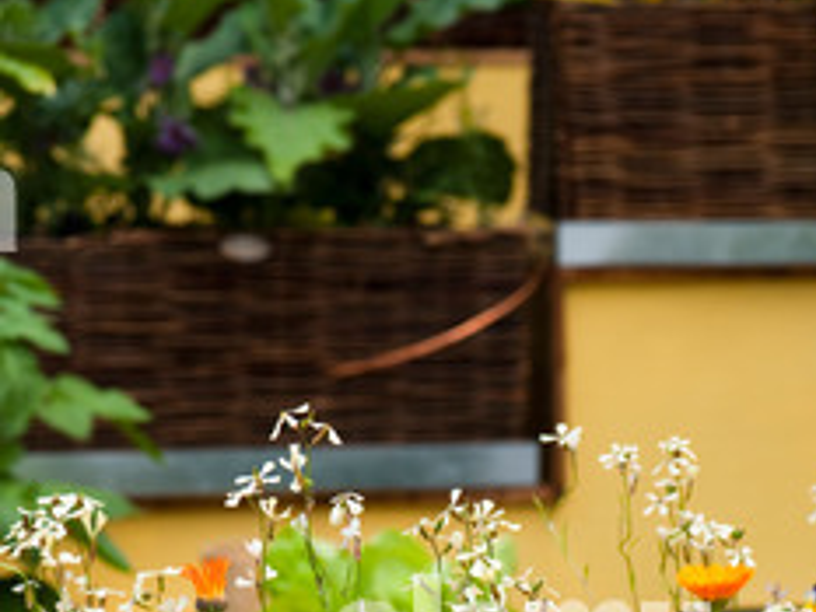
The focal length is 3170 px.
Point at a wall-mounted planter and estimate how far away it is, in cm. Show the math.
Location: (313, 344)
Endpoints: (68, 330), (544, 365)
Span in pixels = sqrt((544 - 68)^2 + (365 - 330)^2) = 477 px
True span ≈ 57.5 cm
Depth = focal length * true span / span in pixels = 3170 * 57.5 / 477 = 382.1 cm
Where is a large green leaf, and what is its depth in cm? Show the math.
Location: (292, 131)
Endpoints: (232, 117), (348, 145)
Span in pixels = sqrt((348 - 232)^2 + (145 - 117)^2) = 119 px
True span ≈ 14.1 cm
Depth = focal length * true span / span in pixels = 3170 * 14.1 / 119 = 375.6 cm
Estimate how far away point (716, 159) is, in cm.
382.5
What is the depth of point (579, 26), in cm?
377.4
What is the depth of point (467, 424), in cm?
386.3
